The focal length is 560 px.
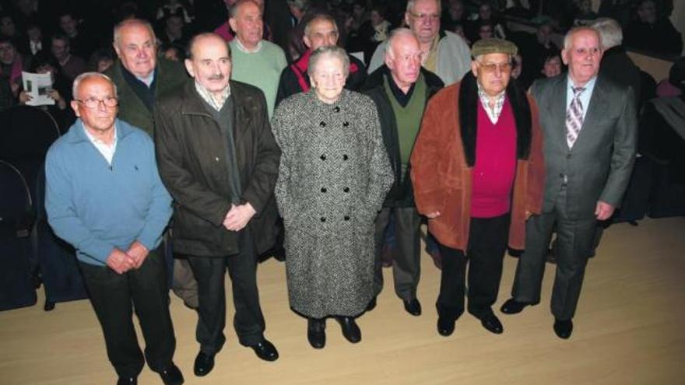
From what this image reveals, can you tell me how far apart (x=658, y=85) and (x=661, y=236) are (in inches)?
78.7

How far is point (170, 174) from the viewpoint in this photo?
276 cm

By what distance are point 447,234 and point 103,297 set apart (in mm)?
1907

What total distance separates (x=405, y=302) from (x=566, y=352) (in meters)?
1.06

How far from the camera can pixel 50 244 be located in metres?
3.64

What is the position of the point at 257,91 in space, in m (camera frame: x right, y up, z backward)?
(-0.46, 0.54, -2.99)

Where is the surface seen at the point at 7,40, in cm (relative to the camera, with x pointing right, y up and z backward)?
(-359, 163, -597)

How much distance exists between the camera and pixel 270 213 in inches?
125

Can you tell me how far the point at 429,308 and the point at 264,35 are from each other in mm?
2906

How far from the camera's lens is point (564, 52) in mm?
3156

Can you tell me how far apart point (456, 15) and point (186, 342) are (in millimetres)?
7738

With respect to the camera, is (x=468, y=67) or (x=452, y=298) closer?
(x=452, y=298)

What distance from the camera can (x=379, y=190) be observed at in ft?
10.2

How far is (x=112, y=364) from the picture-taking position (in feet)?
10.2

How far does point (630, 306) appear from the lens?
3.88 meters

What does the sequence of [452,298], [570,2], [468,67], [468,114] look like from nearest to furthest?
[468,114] → [452,298] → [468,67] → [570,2]

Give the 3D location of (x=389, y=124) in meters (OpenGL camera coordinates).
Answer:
(0.27, 0.39, -3.19)

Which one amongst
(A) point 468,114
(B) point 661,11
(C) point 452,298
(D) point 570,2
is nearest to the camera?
(A) point 468,114

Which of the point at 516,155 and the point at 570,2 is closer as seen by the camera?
the point at 516,155

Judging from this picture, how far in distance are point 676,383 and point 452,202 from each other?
166 centimetres

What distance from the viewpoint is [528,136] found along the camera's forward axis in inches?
121

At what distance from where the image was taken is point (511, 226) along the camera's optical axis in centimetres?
332

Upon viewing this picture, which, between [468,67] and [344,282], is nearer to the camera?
[344,282]
